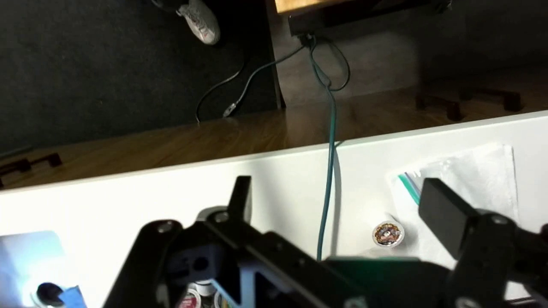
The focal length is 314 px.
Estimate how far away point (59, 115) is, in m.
1.444
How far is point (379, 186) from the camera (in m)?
0.522
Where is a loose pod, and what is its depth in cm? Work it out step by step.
Pixel: (387, 233)
Edge pixels: (375, 226), (403, 237)
Size in pixels = sqrt((403 - 375)**2 + (237 - 226)**2) = 30 px
Real size ~ 4.9 cm
Depth = focal length * real size / size in pixels = 314 * 4.9 / 30 = 51.3 cm
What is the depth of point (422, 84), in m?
1.271
